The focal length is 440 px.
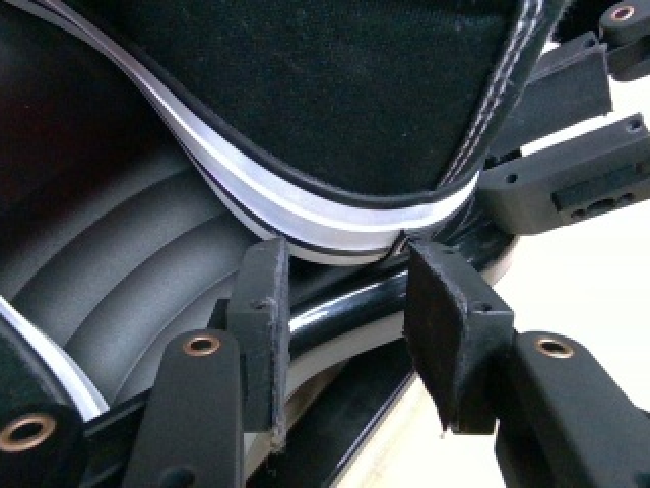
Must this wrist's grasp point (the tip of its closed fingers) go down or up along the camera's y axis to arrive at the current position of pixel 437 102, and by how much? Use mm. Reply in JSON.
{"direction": "up", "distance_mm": 36}

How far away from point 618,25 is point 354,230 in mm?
91

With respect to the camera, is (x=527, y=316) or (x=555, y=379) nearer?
(x=555, y=379)

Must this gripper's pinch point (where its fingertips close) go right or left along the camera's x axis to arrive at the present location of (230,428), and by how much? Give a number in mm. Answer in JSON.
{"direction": "left", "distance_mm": 17}

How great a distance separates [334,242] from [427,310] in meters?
0.043

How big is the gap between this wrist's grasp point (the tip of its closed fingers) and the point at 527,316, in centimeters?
16.6

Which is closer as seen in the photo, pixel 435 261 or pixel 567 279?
pixel 435 261

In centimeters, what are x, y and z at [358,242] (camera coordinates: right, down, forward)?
(0.9, 0.0, 12.5)

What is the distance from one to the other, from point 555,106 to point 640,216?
0.615 feet

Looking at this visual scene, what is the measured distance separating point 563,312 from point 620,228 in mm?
73

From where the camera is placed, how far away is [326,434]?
20.3 cm

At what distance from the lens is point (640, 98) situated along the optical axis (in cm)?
33.5

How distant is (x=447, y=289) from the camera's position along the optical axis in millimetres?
79

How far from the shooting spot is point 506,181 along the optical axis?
0.114 metres

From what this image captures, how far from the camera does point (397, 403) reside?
0.715 ft

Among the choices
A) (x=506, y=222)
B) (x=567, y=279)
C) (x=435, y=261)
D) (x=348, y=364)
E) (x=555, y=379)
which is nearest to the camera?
(x=555, y=379)

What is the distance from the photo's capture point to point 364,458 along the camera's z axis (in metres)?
0.205

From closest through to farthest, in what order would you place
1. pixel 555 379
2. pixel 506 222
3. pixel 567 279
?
pixel 555 379 → pixel 506 222 → pixel 567 279

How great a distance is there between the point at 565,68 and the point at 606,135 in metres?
0.034

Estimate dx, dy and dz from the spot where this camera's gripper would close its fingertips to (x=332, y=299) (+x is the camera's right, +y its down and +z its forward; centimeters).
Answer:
(-0.4, 0.9, 1.5)

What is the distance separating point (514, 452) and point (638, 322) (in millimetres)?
211

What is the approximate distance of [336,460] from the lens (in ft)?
0.645

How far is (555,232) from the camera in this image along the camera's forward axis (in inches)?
10.66

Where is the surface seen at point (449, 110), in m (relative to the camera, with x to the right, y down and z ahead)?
(0.026, -0.028, 0.092)

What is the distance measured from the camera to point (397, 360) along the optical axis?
0.725 feet

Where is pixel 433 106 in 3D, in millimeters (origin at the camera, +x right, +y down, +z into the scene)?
(22, -28, 92)
